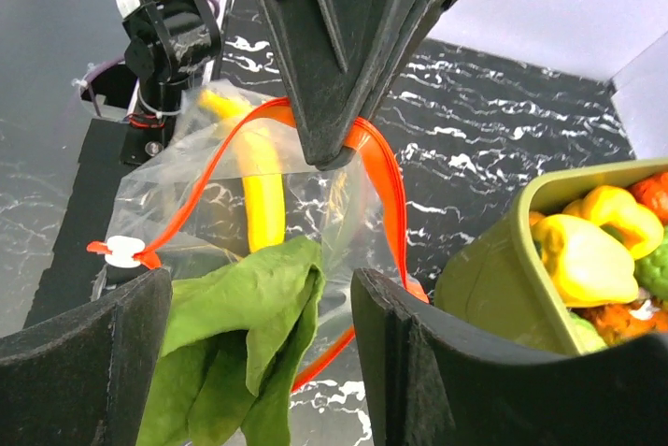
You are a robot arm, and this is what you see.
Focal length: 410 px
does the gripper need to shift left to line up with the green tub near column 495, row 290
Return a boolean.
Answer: False
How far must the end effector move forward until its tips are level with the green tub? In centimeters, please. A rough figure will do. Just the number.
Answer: 10
